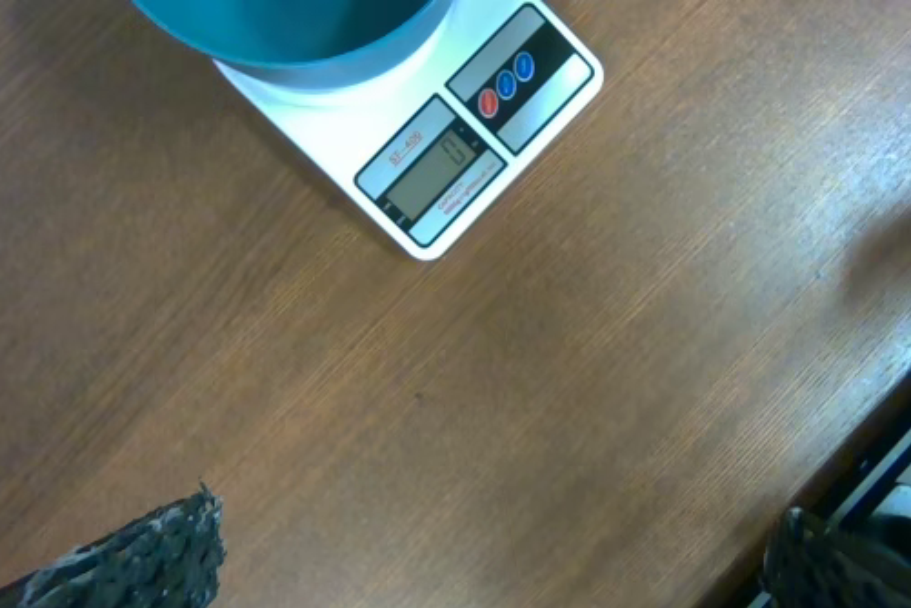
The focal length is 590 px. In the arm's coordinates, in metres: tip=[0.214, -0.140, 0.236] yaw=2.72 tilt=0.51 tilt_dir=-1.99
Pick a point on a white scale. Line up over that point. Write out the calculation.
White scale: at (428, 135)
Where the gripper would land: (502, 410)
Error right in the image: about -0.043 m
Error up in the image: about 0.153 m
Image right, in the arm's axes = (cos(yaw), sin(yaw)) = (cos(2.72), sin(2.72)) = (-0.912, 0.409)
Image up, in the arm's axes = (-sin(yaw), cos(yaw)) = (-0.409, -0.912)
Move = error right * image right + error up * image up = -0.043 * (-0.912, 0.409) + 0.153 * (-0.409, -0.912) = (-0.023, -0.157) m
New position = tip + move = (0.214, -0.140) + (-0.023, -0.157) = (0.191, -0.297) m
Length of the move = sqrt((-0.023)^2 + (-0.157)^2) = 0.159 m
Lined up to begin with (within 0.02 m)? 0.159 >= 0.02, so no
